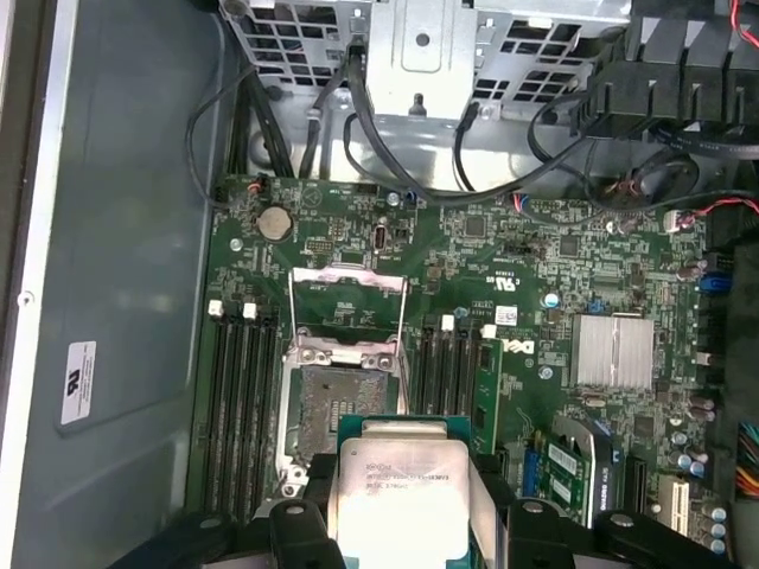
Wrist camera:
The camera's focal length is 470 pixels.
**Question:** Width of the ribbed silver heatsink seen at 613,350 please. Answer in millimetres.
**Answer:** 47 mm

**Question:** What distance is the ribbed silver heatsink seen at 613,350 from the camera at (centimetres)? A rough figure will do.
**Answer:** 27 cm

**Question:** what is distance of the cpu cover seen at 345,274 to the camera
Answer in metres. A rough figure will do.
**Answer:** 0.29 m

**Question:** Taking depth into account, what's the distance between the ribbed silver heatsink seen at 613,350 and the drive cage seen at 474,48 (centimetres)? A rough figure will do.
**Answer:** 18 cm

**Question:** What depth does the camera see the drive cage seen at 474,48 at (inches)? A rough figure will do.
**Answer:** 8 in

